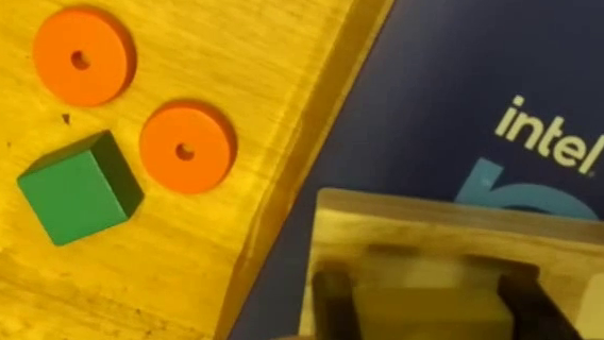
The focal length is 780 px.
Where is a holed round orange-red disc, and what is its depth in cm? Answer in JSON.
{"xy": [83, 41], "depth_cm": 28.5}
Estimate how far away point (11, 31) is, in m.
0.295
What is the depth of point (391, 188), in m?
0.179
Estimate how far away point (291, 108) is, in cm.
29.8
